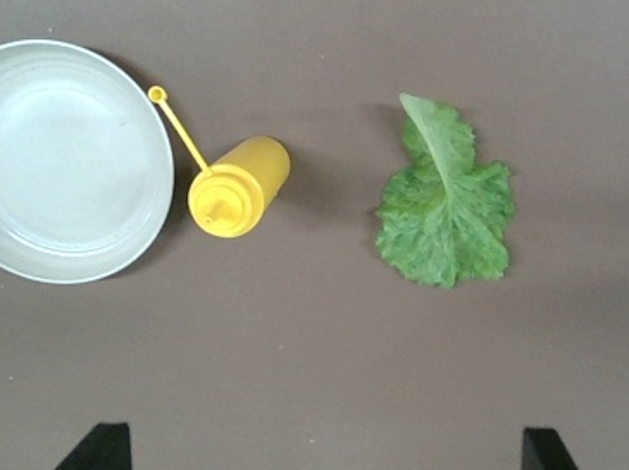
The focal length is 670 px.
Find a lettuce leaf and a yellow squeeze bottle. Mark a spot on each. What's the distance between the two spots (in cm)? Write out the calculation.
Lettuce leaf: pixel (447, 207), depth ≈ 53.8 cm
Yellow squeeze bottle: pixel (231, 190), depth ≈ 40.7 cm
Offset across the image ≈ 14.6 cm
Depth offset = 53.8 - 40.7 = 13.1 cm
Distance = sqrt(offset across the image^2 + depth offset^2) = sqrt(14.6^2 + 13.1^2) = 19.6 cm
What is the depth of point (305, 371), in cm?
59.3
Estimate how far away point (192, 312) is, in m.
0.58
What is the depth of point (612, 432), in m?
0.60
